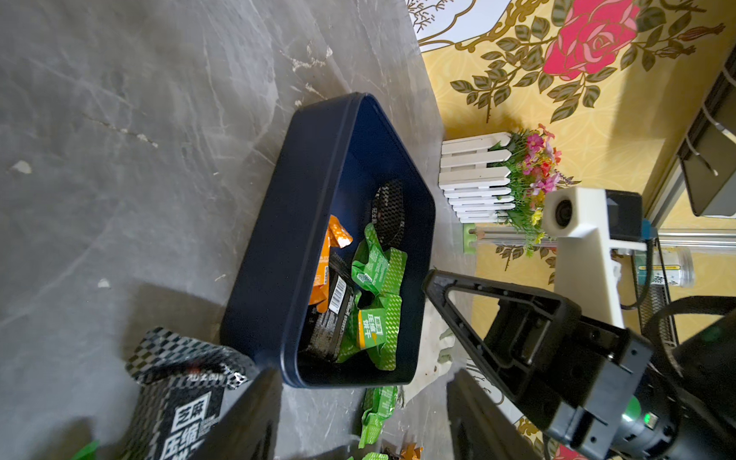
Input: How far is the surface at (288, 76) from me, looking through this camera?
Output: 213mm
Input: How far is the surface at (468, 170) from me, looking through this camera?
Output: 524mm
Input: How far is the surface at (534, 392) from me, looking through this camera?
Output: 170mm
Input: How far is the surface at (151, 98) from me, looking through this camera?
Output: 136mm
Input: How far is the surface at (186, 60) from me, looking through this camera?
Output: 150mm
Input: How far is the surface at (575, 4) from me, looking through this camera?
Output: 390mm
